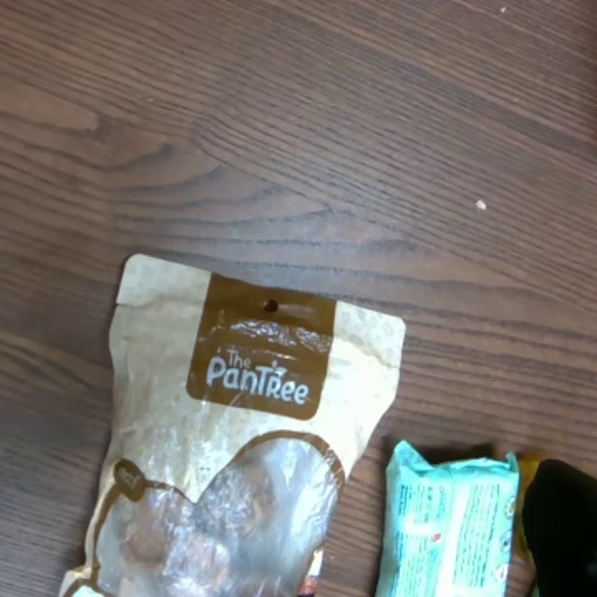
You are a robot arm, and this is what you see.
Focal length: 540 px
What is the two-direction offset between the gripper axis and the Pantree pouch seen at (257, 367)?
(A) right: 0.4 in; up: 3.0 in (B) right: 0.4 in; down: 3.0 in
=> B
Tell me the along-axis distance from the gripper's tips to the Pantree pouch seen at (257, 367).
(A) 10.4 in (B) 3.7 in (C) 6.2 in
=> C
